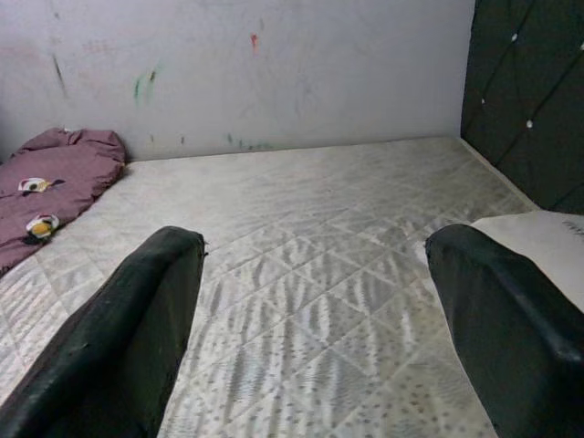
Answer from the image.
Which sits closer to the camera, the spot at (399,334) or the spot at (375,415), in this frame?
spot at (375,415)

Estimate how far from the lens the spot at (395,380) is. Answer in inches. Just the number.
20.5

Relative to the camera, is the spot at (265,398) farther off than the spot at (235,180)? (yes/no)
no

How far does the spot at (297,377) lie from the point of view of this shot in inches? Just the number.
21.2

